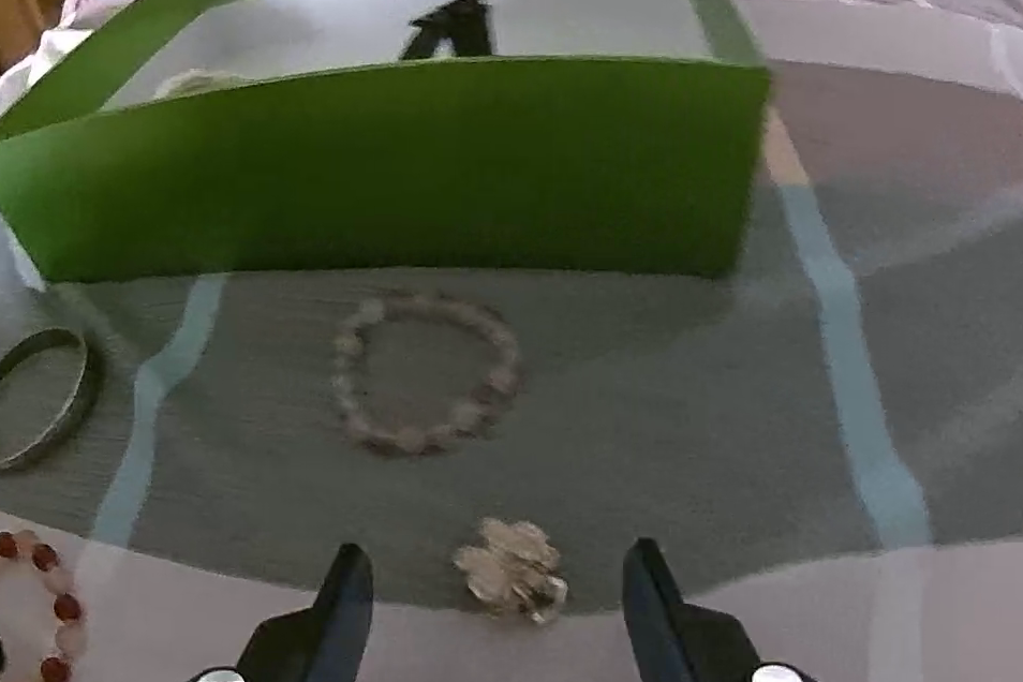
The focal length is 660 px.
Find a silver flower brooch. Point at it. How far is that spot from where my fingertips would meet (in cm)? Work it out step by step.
Where the fingertips would meet: at (508, 575), depth ≈ 12.9 cm
Silver flower brooch: at (513, 569), depth ≈ 14.7 cm
Ahead = object depth - fingertip depth = 14.7 - 12.9 = 1.8 cm
Right of the fingertips ≈ 0.1 cm
Down from the fingertips ≈ 0.4 cm
Straight-line distance = √(ahead² + right² + down²) = √(1.8² + 0.1² + 0.4²) = 1.8 cm
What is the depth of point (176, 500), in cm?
16.6
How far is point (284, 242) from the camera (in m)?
0.20
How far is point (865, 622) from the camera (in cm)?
12.9
